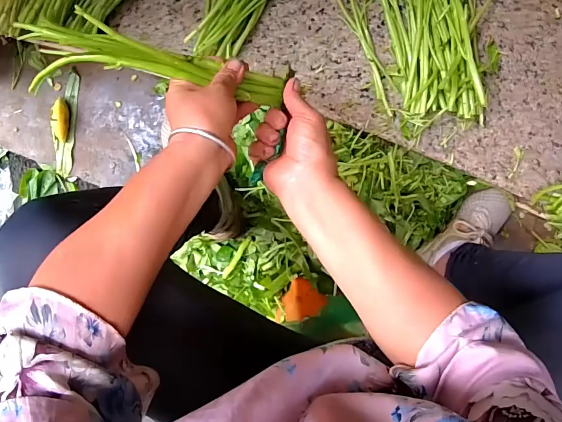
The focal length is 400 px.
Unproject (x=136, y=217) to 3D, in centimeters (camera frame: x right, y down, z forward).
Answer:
(-10.2, 0.4, 26.9)

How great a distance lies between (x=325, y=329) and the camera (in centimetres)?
53.4

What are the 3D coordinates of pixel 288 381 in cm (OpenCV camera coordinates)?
(0.3, 11.6, 25.7)

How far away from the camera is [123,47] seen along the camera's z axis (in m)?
0.310

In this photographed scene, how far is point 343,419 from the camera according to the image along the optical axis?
0.243m

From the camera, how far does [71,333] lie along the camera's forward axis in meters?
0.226

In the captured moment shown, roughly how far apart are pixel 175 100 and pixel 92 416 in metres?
0.250

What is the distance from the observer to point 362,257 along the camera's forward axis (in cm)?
31.8

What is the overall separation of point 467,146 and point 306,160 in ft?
1.087

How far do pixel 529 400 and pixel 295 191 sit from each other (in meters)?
0.250

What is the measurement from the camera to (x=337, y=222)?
1.081 feet

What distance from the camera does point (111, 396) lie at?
23.8 centimetres

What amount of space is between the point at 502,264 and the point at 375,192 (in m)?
0.213

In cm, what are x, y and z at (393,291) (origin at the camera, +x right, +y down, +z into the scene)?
(8.8, 6.4, 30.4)

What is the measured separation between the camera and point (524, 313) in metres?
0.409

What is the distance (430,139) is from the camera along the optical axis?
0.548 metres
